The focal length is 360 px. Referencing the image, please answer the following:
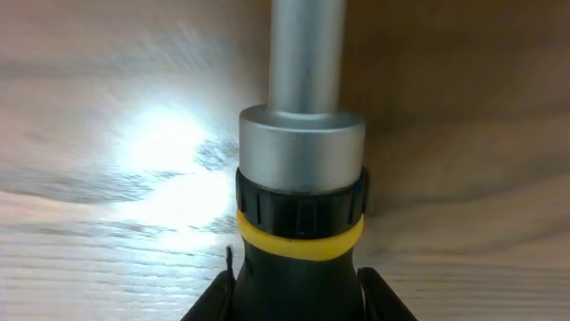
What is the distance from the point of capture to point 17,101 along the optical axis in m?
0.09

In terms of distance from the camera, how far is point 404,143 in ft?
0.31

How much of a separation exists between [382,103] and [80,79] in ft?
0.25

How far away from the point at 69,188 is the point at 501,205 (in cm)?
12.6

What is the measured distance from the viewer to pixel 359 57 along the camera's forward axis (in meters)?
0.08

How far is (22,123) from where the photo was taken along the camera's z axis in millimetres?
96

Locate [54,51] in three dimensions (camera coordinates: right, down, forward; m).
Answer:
(-0.055, -0.026, 0.086)

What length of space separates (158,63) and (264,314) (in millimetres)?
62

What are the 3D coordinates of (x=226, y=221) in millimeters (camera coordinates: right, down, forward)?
(-18, 19, 108)

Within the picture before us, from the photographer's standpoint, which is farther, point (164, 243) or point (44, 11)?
point (164, 243)

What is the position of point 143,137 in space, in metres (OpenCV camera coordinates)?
(-0.038, -0.006, 0.096)

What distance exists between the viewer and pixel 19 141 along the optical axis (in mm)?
98

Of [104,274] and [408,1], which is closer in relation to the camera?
[408,1]

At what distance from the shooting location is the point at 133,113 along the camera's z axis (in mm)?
93

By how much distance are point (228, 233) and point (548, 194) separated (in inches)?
3.72

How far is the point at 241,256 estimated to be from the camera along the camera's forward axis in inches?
4.50

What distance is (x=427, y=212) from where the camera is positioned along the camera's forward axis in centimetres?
10.4

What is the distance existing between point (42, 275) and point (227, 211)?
0.07 metres

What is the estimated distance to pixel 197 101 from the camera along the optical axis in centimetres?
9.1

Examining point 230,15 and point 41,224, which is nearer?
point 230,15

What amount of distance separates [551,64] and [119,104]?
10.7 cm
